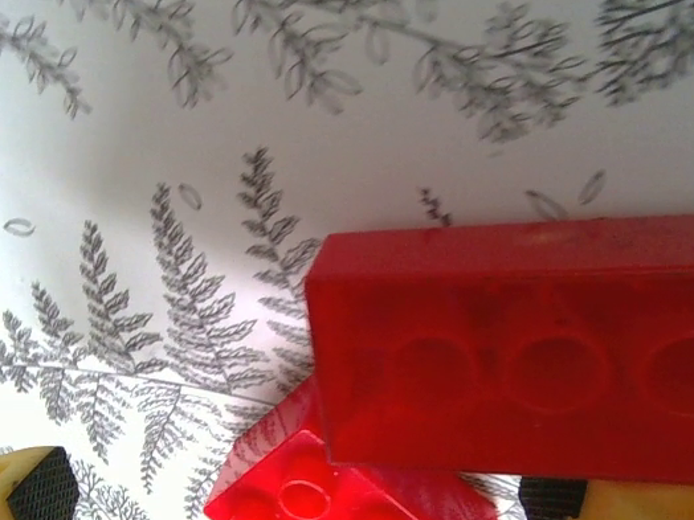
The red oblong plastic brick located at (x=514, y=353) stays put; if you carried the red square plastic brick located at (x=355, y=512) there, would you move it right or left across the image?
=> Right.
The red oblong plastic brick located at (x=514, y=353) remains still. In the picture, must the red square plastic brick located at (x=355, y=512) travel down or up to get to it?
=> Up.
